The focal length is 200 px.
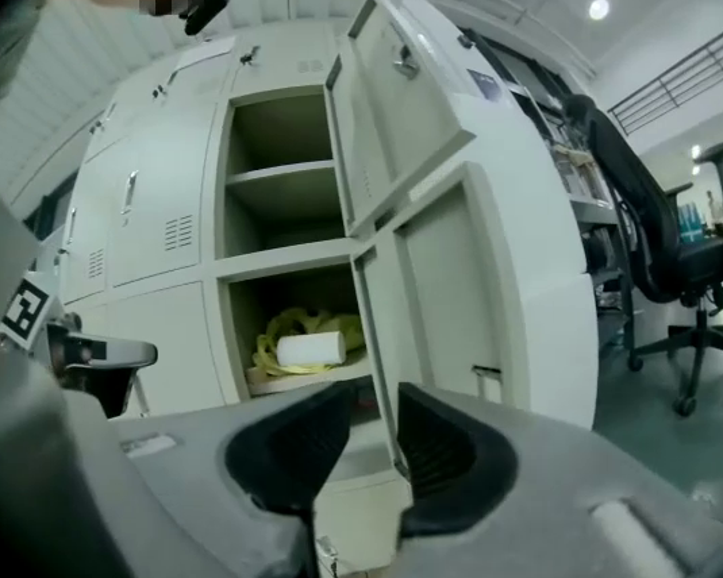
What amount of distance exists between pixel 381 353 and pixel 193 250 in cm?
38.5

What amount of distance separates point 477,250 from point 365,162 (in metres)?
0.24

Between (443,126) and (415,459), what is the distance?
0.826 ft

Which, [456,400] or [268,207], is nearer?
[456,400]

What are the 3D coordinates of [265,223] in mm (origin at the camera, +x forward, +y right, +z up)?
(656, -335, 224)

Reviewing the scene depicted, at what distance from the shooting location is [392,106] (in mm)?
207

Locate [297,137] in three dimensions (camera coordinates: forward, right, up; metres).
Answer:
(0.548, -0.211, 0.484)

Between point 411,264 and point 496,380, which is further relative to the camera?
point 411,264

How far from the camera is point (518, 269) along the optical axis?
0.33 m

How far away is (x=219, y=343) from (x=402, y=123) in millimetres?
433

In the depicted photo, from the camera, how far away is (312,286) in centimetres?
70.0

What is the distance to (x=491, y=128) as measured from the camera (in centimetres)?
35.0

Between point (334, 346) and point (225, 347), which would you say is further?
point (334, 346)

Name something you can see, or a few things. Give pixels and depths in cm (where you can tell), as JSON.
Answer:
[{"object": "crumpled yellow cloth", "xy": [275, 338]}, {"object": "white roll", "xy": [310, 350], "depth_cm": 39.7}]

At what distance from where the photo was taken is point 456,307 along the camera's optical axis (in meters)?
0.17

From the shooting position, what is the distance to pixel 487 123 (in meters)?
0.35

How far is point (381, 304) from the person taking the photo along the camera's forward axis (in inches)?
11.73

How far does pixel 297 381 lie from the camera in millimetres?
377
